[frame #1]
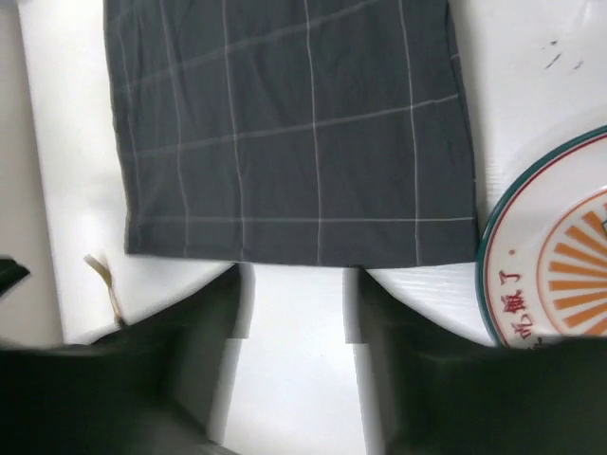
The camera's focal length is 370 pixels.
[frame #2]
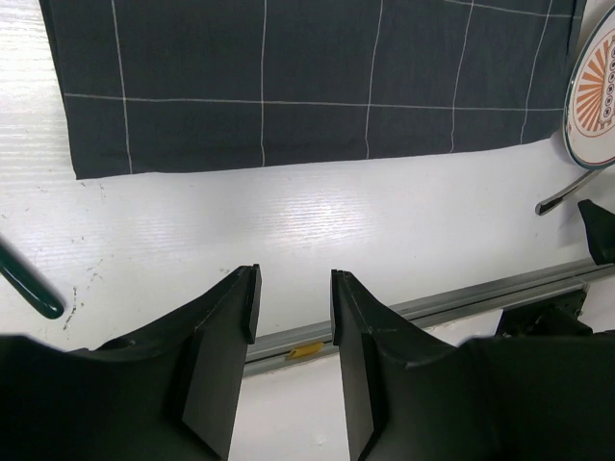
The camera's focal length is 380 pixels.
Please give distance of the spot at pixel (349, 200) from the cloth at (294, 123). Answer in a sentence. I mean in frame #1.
In the real scene, the spot at pixel (349, 200) and the cloth at (294, 123) are separated by 3.7 in, point to point.
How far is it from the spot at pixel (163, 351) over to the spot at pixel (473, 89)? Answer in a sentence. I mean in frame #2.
In the real scene, the spot at pixel (163, 351) and the spot at pixel (473, 89) are separated by 15.4 in, point to point.
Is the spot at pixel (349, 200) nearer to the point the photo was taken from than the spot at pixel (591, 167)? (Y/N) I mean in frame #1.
N
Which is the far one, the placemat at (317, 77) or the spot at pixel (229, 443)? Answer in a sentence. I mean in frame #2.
Looking at the placemat at (317, 77) and the spot at pixel (229, 443), the one further back is the placemat at (317, 77).
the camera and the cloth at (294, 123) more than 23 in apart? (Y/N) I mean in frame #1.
N
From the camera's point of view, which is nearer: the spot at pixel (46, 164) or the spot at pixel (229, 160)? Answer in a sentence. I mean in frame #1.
Comparing the spot at pixel (46, 164) and the spot at pixel (229, 160), the smaller distance from the camera belongs to the spot at pixel (229, 160).
